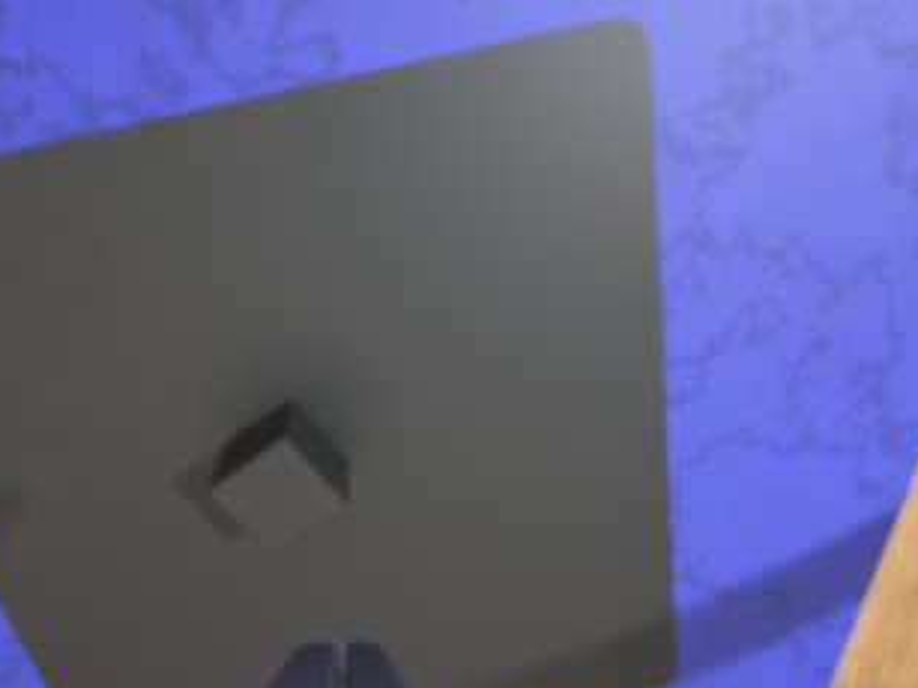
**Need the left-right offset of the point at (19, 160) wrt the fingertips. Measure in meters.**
Left 0.154 m

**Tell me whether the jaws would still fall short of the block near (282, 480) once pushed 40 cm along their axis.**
No

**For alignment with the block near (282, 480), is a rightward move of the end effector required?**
No

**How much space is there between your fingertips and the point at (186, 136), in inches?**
Around 10.8 in

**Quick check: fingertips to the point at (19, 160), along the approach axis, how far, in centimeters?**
Around 25.2 cm

